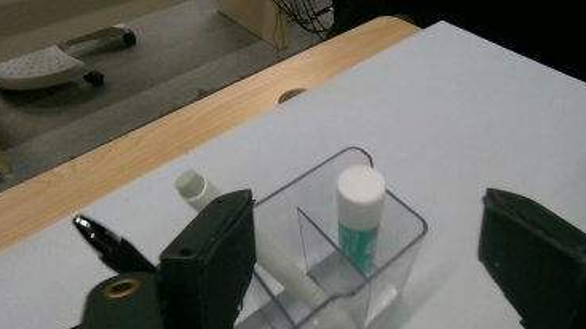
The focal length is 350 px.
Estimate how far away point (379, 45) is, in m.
0.495
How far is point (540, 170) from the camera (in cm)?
31.7
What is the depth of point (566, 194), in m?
0.299
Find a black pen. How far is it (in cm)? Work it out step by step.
Location: (120, 256)
Edge pixels: (100, 259), (121, 237)
Span in pixels = √((121 − 100)² + (259 − 237)²) = 30 px
Physical span ≈ 1.1 cm
Depth = focal length × physical span / span in pixels = 350 × 1.1 / 30 = 12.8 cm
